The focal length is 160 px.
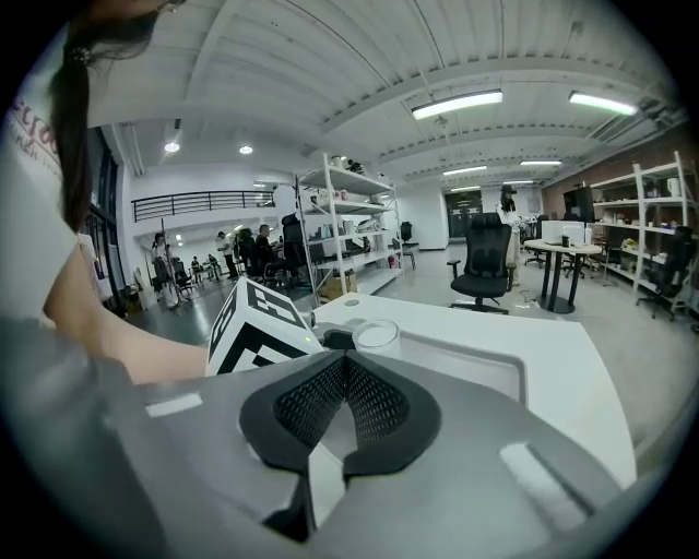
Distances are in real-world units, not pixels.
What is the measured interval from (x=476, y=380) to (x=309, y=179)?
5.983ft

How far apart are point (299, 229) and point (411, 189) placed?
3.904 metres

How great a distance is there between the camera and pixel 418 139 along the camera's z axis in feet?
7.091

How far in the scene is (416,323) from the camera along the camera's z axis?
0.314 metres

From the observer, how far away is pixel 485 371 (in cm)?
15.2

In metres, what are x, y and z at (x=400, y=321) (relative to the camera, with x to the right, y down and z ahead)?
(0.105, 0.098, 0.334)

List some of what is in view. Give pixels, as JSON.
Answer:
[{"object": "cup", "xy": [377, 337]}]

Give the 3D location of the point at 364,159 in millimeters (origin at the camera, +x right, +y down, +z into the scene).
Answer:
(236, -1999, 2519)

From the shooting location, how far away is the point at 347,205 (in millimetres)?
1589

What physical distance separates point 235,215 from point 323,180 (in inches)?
203.03

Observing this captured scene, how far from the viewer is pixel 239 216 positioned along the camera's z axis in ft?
16.576

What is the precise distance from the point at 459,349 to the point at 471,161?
183.88 inches

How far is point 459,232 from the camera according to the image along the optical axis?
4.435m

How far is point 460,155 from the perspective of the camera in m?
2.663

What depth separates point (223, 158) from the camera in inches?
144.61

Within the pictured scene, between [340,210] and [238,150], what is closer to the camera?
[340,210]

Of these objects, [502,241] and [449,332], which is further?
[502,241]

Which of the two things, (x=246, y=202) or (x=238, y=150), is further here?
(x=246, y=202)
